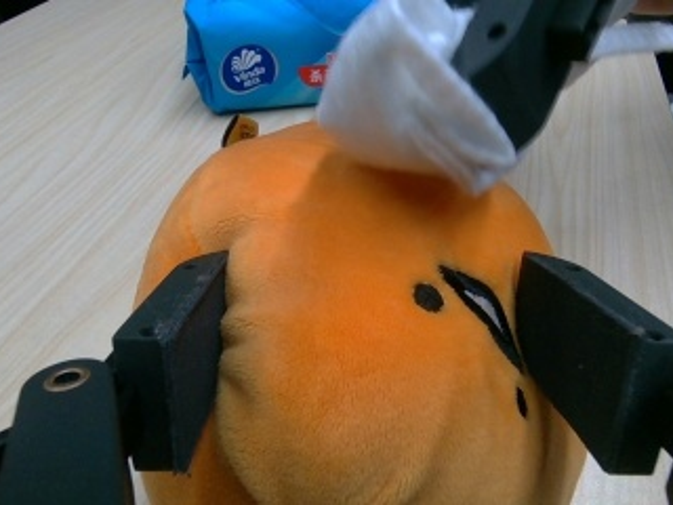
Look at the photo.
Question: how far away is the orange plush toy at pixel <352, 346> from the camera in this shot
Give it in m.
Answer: Approximately 0.070 meters.

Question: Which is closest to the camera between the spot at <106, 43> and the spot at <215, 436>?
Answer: Should be the spot at <215, 436>.

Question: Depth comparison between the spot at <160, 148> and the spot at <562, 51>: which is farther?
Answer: The spot at <160, 148> is the more distant one.

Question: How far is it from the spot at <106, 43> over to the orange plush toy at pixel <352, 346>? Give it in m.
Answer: About 0.451 meters apart.

